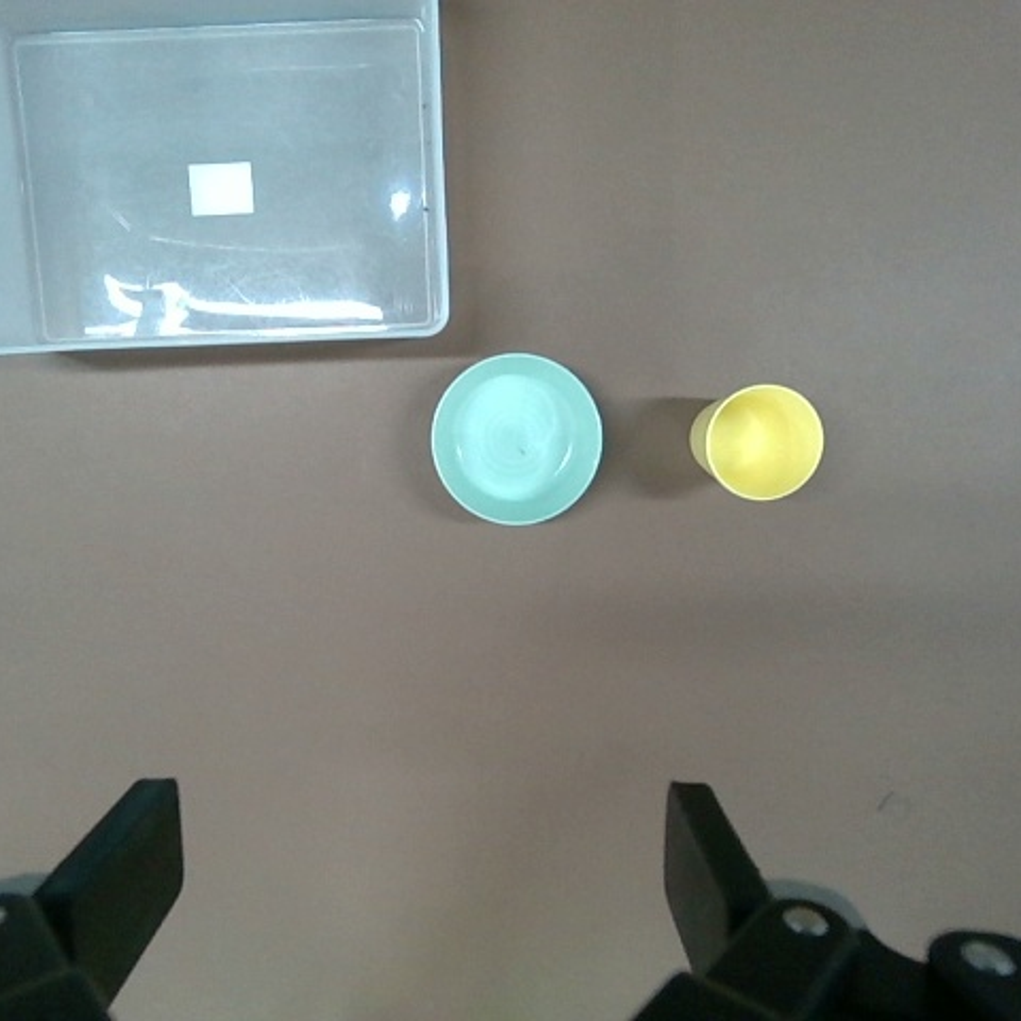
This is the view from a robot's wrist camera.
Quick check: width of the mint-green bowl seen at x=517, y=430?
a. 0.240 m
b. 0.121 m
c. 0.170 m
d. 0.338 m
b
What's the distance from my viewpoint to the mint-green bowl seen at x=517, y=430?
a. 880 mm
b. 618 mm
b
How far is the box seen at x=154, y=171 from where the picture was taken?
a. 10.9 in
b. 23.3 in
b
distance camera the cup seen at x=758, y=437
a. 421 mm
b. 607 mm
b
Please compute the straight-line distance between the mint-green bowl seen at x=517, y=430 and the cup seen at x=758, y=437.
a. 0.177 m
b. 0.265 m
a
